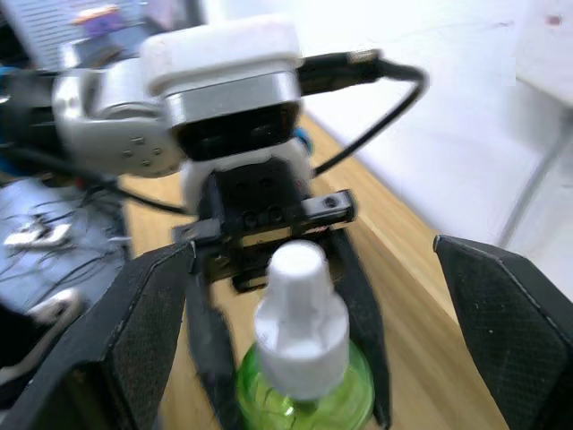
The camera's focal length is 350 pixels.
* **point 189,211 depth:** 16.6 centimeters
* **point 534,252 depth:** 27.0 centimeters
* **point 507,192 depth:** 27.5 centimeters
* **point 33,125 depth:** 17.9 centimeters
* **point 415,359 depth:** 26.1 centimeters
